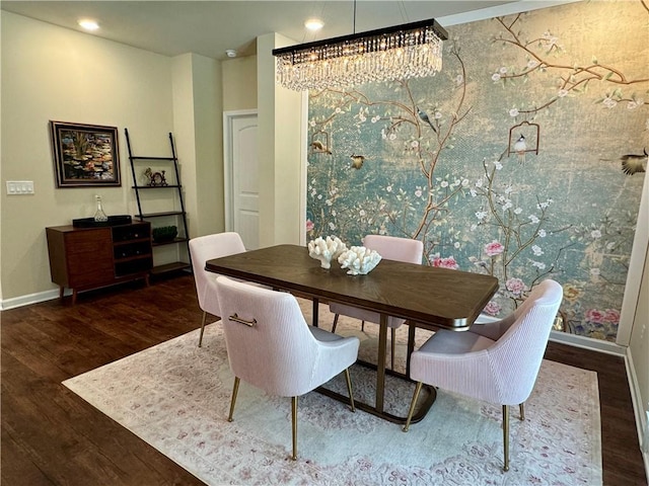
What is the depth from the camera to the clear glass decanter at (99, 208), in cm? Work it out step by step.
Opposite edges: (98, 195), (98, 222)
Real span across the view ≈ 30.0 cm
Span in the image = 222 − 195 = 27 px
Focal length ≈ 380 px
Depth = focal length × real span ÷ span in the image = 380 × 30.0 ÷ 27 = 422.2 cm
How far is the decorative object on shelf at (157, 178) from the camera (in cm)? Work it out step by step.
Opposite edges: (143, 174), (165, 174)
Real span across the view ≈ 27.4 cm
Span in the image = 165 − 143 = 22 px
Depth = focal length × real span ÷ span in the image = 380 × 27.4 ÷ 22 = 473.3 cm
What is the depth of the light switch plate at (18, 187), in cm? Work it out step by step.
Opposite edges: (6, 187), (34, 187)
Real span across the view ≈ 26.9 cm
Span in the image = 34 − 6 = 28 px
Depth = focal length × real span ÷ span in the image = 380 × 26.9 ÷ 28 = 365.1 cm
